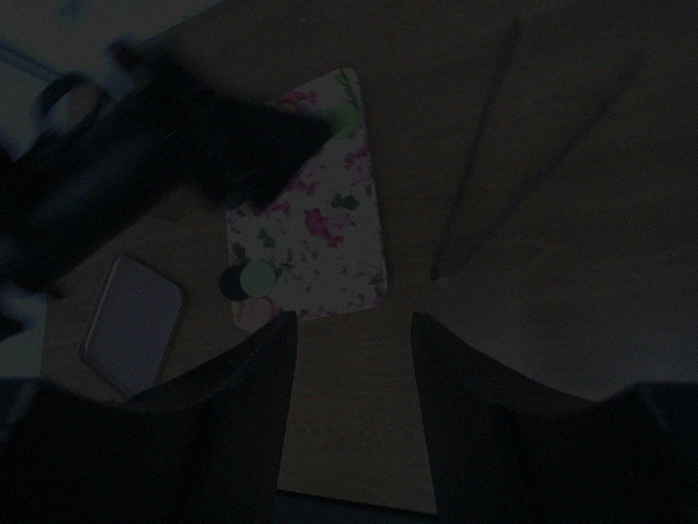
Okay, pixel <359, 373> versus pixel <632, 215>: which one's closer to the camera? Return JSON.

{"answer": "pixel <632, 215>"}

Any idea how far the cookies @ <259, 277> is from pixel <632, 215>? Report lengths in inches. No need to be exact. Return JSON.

{"answer_in": 16}

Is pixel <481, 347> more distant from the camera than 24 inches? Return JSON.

{"answer": false}

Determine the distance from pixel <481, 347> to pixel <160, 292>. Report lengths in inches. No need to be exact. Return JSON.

{"answer_in": 18}

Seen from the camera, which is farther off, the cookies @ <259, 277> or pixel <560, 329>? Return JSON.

{"answer": "cookies @ <259, 277>"}

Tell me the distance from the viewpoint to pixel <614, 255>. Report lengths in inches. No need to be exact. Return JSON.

{"answer_in": 15}

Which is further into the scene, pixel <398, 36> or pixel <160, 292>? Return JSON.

{"answer": "pixel <160, 292>"}

